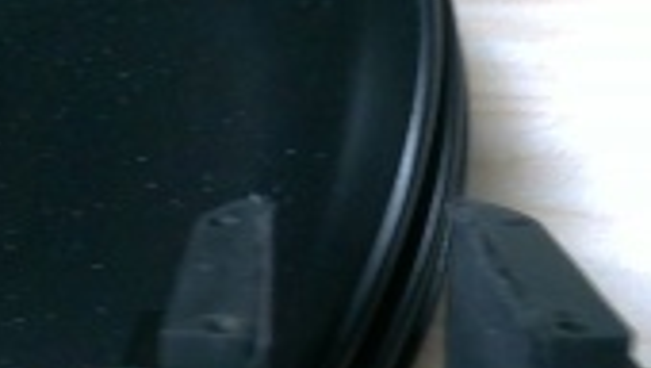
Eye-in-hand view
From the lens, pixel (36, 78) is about 21.8 centimeters away.
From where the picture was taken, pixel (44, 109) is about 21.3 centimeters away.
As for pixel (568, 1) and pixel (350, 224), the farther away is pixel (568, 1).
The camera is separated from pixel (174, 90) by 19.3 centimeters.
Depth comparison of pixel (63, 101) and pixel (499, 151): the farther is pixel (63, 101).
